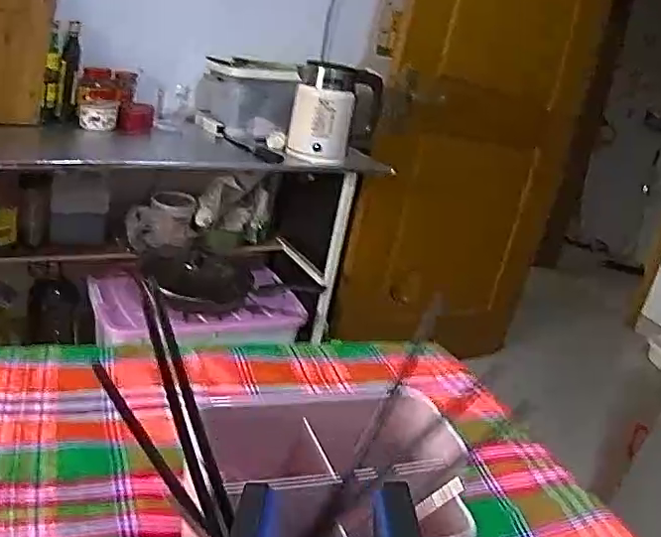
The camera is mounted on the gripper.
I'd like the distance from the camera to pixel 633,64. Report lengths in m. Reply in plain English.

Looks like 3.29 metres.

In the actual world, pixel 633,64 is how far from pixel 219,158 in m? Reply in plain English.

Estimated: 3.04 metres.

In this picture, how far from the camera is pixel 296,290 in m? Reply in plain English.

About 1.68 metres from the camera.

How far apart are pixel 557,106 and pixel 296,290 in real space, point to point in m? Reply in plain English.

Around 1.08 metres, point to point.

